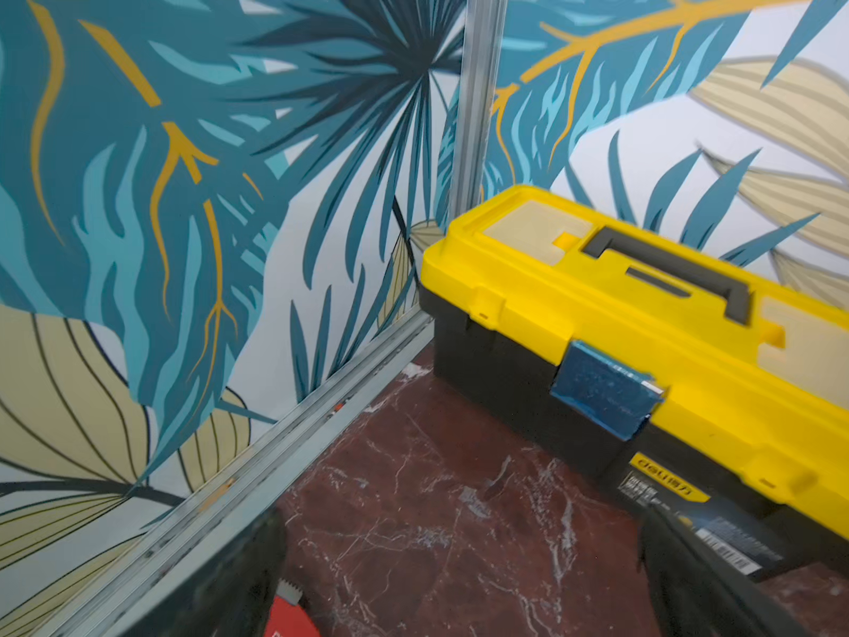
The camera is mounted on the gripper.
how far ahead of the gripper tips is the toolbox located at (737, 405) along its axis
About 4.3 inches.
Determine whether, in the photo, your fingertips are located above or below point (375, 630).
Above.
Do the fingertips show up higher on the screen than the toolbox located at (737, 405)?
No.
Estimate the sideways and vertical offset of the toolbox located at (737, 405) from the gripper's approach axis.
Right 6.6 inches; down 2.2 inches.
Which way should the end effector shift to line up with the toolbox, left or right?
Right.
